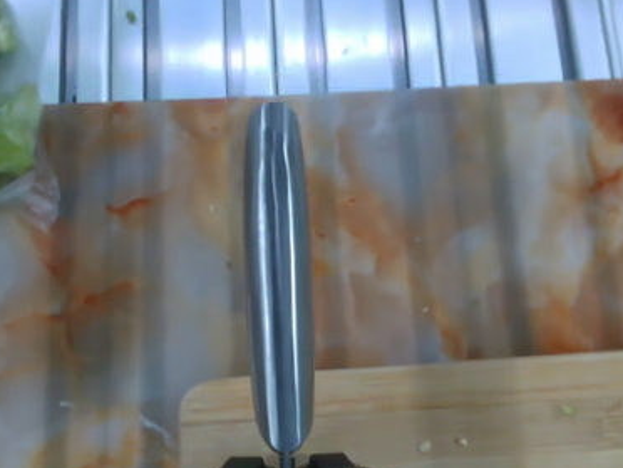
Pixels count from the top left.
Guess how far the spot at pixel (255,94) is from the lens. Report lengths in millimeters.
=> Looks like 367 mm.
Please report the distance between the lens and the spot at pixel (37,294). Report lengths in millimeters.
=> That's 336 mm.
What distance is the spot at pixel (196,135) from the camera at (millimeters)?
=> Depth: 360 mm.
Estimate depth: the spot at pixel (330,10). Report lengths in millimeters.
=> It's roughly 382 mm from the lens.
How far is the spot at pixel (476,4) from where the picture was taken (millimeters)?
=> That's 383 mm.
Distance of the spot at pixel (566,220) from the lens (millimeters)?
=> Somewhere near 348 mm.
